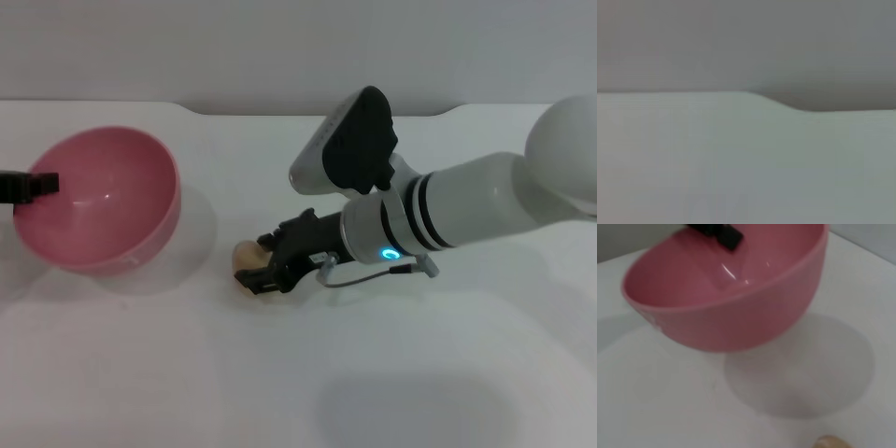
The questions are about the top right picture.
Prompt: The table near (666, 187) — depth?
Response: 34.9cm.

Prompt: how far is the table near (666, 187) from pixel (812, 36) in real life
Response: 14.7cm.

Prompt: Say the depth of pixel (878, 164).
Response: 40.7cm.

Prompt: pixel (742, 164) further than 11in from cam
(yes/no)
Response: Yes.

